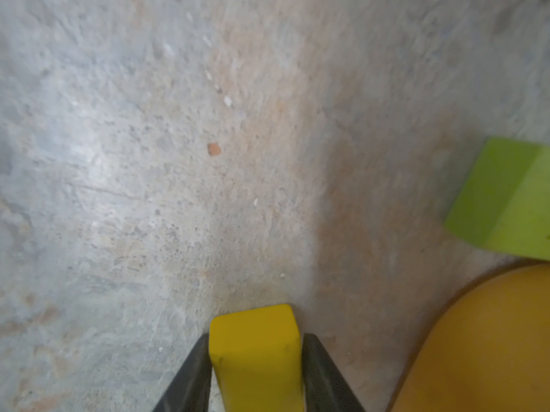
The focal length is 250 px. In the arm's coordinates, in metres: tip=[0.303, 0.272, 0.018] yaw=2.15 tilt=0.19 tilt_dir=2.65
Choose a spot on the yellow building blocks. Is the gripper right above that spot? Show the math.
Yellow building blocks: pixel (254, 361)
Where the gripper would land: (258, 345)
Gap right in the picture ≈ -0.003 m
Gap up in the picture ≈ 0.008 m (as if seen from straight overhead; perspective puts the point's pixel below the landing spot)
Picture right, in the arm's axes = (cos(yaw), sin(yaw)) = (cos(2.15), sin(2.15)) = (-0.547, 0.837)
Picture up, in the arm's axes = (-sin(yaw), cos(yaw)) = (-0.837, -0.547)
Move = gap right · picture right + gap up · picture up = -0.003 · (-0.547, 0.837) + 0.008 · (-0.837, -0.547) = (-0.005, -0.007) m
Target = tip + move = (0.303, 0.272) + (-0.005, -0.007) = (0.298, 0.265) m
Distance to move = √((-0.005)² + (-0.007)²) = 0.009 m
Lined up (within 0.02 m)? 0.009 < 0.02, so yes
